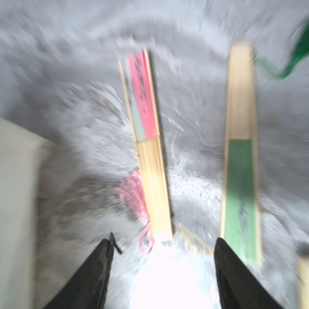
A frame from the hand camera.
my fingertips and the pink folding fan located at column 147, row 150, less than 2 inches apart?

No

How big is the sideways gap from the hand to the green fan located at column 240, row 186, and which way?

2.9 inches to the right

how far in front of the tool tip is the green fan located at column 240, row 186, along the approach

3.1 inches

